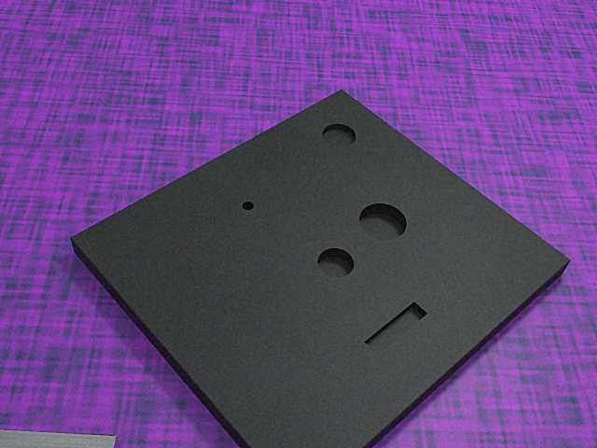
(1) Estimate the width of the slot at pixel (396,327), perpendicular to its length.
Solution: About 1 cm.
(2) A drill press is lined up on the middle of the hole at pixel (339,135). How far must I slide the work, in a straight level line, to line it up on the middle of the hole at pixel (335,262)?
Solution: About 10 cm.
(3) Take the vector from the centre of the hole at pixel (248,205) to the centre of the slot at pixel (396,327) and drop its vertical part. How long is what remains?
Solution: About 11 cm.
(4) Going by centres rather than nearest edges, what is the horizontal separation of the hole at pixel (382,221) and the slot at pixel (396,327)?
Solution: About 7 cm.
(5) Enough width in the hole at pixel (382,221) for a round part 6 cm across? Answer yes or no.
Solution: No.
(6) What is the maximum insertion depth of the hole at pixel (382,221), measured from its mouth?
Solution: About 1 cm.
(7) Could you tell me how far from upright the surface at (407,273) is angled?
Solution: About 90 deg.
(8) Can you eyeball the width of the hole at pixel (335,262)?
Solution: About 2 cm.
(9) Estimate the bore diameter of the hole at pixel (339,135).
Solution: About 2 cm.
